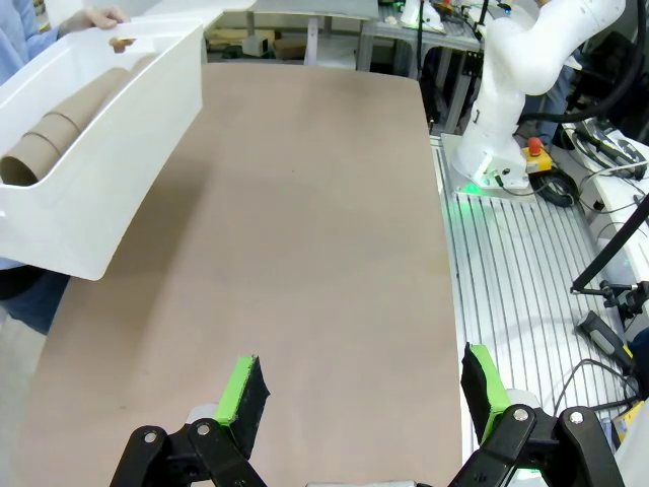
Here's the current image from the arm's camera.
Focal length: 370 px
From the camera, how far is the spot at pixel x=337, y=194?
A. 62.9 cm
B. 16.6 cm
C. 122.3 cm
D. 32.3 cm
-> A
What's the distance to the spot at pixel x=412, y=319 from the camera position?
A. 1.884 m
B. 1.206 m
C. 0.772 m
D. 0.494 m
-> D
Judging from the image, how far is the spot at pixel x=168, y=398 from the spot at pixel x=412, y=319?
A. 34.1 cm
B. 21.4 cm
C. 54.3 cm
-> A
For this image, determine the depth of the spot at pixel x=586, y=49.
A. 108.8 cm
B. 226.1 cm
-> B
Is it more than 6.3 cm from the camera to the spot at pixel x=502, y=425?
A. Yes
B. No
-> A
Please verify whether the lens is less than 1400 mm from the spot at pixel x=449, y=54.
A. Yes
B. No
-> B
